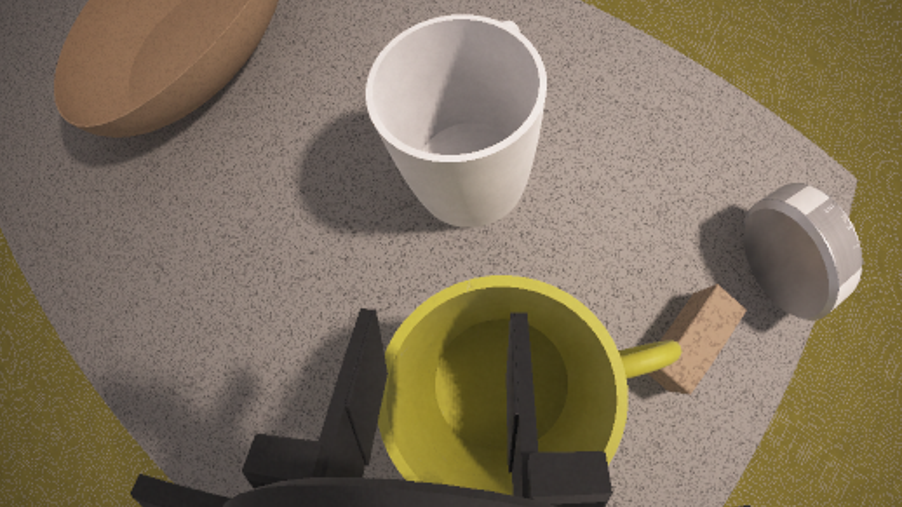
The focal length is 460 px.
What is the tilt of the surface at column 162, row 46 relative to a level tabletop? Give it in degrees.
0°.
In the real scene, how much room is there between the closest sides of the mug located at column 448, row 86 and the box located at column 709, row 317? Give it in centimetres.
12.7 cm.
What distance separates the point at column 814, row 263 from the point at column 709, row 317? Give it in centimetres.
7.1 cm.
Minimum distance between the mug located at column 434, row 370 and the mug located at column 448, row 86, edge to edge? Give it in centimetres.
5.1 cm.
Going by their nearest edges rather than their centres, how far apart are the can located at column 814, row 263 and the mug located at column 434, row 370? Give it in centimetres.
10.1 cm.
